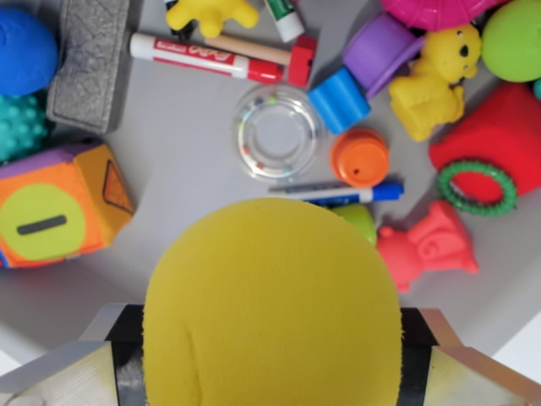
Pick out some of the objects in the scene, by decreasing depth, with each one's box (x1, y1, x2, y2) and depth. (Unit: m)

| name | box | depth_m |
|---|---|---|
| blue marker | [270, 182, 404, 206] | 0.374 |
| red rubber toy | [377, 200, 479, 293] | 0.366 |
| green coiled ring | [438, 160, 518, 217] | 0.358 |
| orange toy cup | [331, 129, 390, 188] | 0.354 |
| gray felt eraser | [47, 0, 143, 134] | 0.347 |
| red marker | [130, 33, 283, 85] | 0.345 |
| blue toy block | [309, 67, 371, 134] | 0.341 |
| yellow dog toy | [390, 25, 482, 142] | 0.335 |
| red rubber toy | [429, 82, 541, 204] | 0.327 |
| purple toy cup | [343, 14, 424, 99] | 0.309 |

